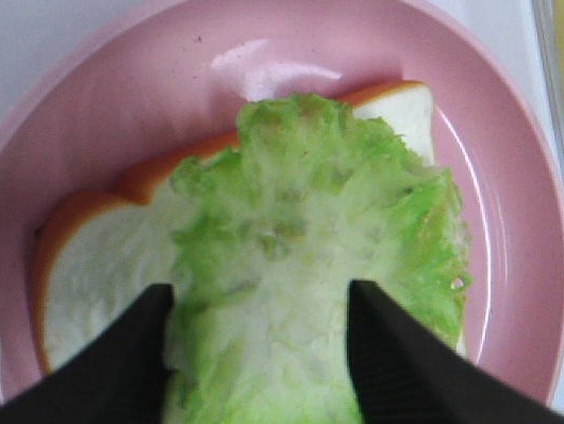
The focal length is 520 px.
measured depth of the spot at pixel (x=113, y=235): 129 mm
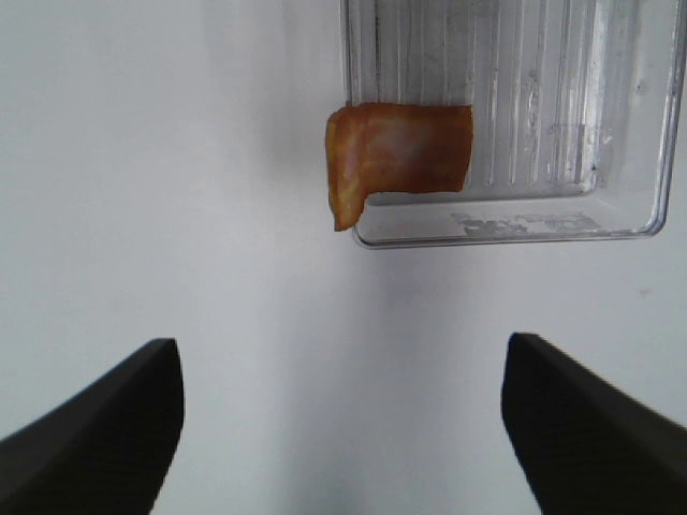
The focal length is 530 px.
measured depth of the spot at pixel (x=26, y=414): 298 mm
